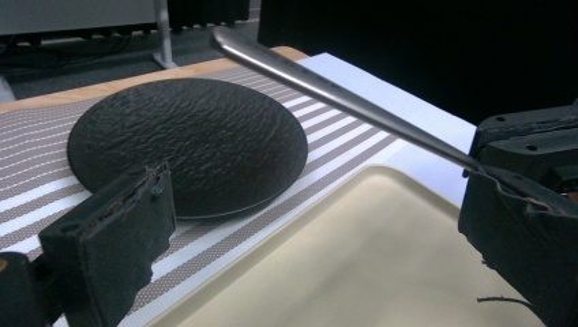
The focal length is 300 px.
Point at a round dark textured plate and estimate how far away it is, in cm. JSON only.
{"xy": [203, 124], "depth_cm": 31.1}
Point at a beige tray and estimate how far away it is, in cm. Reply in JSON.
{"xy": [370, 263], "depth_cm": 22.7}
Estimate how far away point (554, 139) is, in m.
0.097
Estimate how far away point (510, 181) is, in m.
0.077
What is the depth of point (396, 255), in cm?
23.7
